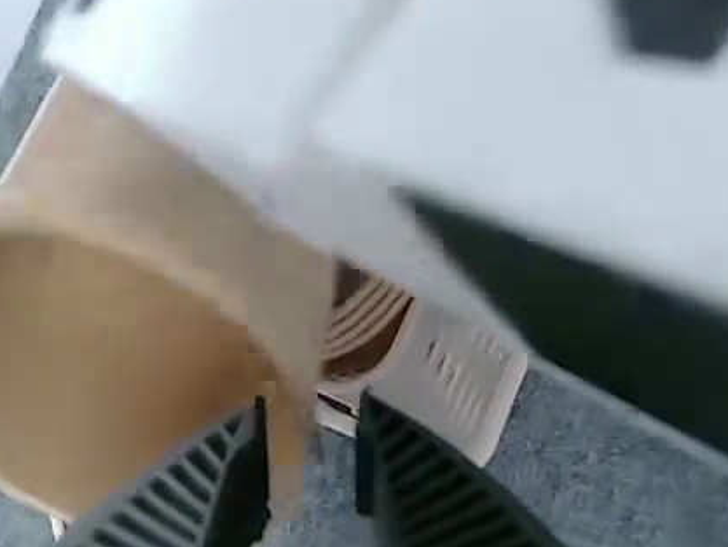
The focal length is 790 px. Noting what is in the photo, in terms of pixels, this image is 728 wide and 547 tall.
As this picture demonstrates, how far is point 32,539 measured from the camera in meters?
0.376

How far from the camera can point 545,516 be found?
0.312 meters

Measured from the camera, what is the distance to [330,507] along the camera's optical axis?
13.28 inches

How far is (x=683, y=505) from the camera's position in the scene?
29.9 centimetres

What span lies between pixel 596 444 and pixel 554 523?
35mm

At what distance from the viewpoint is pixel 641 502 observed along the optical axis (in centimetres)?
30.3

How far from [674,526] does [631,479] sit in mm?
22

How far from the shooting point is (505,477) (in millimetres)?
321

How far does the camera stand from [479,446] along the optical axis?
319mm

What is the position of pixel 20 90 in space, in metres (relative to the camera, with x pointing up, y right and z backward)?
(0.113, -0.212, -0.483)

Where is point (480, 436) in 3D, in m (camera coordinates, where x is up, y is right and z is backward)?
(-0.066, 0.047, -0.319)

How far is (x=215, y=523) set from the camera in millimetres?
97

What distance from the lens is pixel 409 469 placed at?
0.350ft

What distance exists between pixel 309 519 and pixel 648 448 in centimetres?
14.2

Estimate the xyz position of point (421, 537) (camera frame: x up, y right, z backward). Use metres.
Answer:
(-0.032, 0.007, -0.094)

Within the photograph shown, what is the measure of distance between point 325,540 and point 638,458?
0.132m
